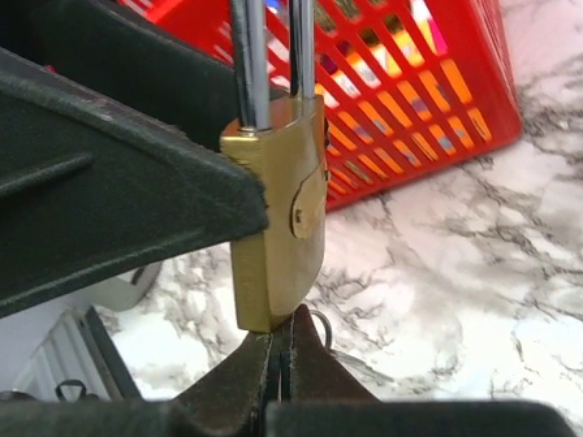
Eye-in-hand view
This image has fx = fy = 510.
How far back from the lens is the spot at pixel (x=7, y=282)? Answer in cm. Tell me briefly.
Roughly 11.4 cm from the viewpoint.
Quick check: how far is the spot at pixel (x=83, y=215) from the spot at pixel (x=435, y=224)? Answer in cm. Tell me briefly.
~32.6 cm
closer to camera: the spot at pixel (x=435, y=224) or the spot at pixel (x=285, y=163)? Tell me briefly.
the spot at pixel (x=285, y=163)
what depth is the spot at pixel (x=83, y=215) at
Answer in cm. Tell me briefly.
Maybe 10.6 cm.
